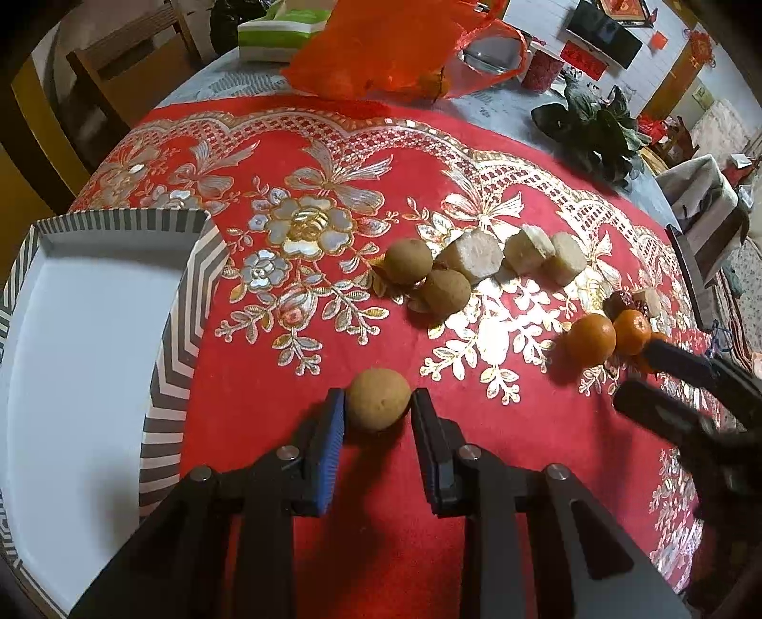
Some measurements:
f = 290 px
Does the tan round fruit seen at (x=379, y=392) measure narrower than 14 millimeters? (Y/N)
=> N
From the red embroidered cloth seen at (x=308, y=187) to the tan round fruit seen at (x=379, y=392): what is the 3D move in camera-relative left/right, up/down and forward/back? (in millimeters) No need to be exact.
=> 46 millimeters to the right, 114 millimeters down, 65 millimeters back
